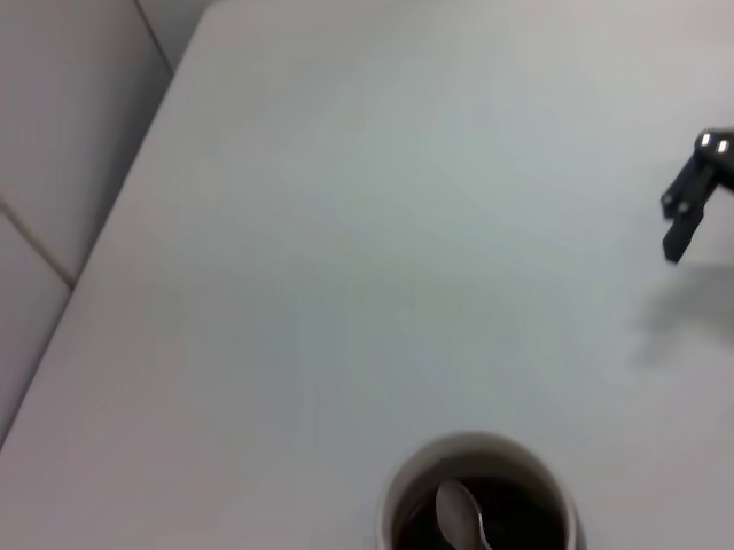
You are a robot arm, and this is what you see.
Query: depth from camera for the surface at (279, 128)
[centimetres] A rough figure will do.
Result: 61 cm
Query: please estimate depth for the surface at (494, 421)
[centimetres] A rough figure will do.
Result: 40 cm
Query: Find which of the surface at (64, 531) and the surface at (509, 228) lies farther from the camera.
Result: the surface at (509, 228)
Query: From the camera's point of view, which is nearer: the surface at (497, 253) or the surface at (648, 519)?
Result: the surface at (648, 519)
